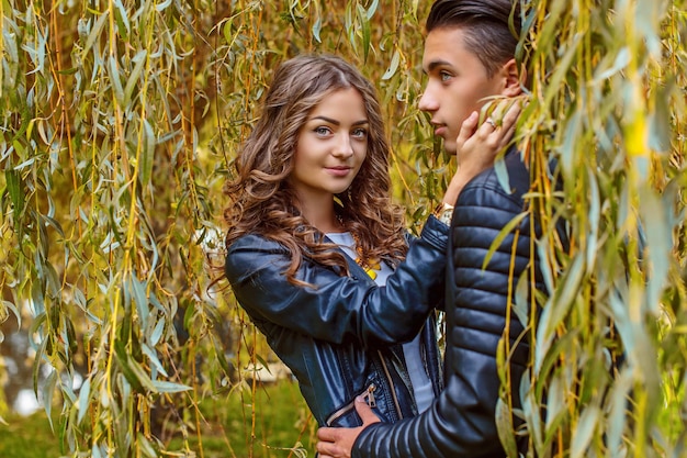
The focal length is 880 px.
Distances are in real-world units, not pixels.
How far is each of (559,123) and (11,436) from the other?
4.43m

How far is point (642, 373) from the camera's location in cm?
77

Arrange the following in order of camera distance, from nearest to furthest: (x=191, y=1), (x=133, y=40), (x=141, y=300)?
(x=141, y=300)
(x=133, y=40)
(x=191, y=1)

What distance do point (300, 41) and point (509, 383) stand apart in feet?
6.90

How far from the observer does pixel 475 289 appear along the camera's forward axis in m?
1.08

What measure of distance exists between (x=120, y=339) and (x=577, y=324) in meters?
0.61

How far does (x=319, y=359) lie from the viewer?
4.52 ft

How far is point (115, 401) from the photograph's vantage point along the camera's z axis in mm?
1219

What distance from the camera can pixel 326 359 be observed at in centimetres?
138

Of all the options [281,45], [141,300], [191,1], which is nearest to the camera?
[141,300]

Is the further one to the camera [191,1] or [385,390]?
[191,1]

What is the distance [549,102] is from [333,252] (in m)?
0.63

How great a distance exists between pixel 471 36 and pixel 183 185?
34.9 inches

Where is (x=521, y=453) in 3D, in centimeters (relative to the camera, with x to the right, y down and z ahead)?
(23, 29, 115)

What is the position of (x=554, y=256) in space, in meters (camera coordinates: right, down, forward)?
(0.24, 0.03, 1.00)

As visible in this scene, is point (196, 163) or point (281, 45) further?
point (281, 45)

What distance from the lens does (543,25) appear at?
995 millimetres

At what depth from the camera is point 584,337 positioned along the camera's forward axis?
0.93m

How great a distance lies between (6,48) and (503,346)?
955mm

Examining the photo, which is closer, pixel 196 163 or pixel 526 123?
pixel 526 123

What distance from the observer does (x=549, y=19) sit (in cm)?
94

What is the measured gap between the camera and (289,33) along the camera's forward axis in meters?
2.73

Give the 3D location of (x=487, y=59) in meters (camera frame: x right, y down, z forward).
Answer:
(0.21, -0.24, 1.25)
